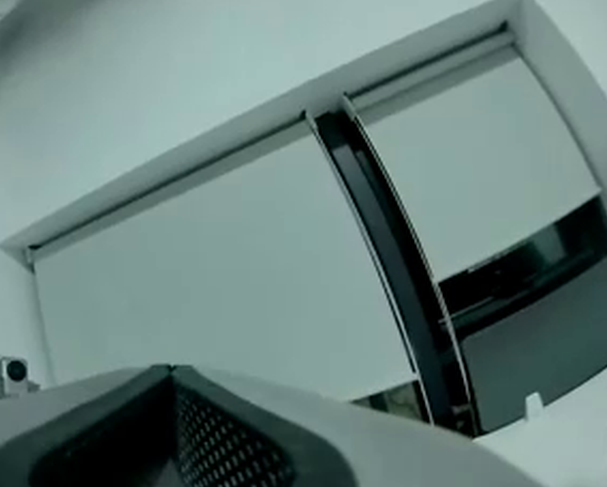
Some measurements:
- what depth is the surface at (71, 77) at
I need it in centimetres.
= 96.2
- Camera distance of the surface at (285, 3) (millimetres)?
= 912
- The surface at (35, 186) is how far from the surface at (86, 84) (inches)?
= 18.2
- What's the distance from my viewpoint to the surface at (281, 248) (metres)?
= 0.969
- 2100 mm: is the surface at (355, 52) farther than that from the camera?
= No
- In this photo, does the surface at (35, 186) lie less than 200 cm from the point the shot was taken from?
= Yes
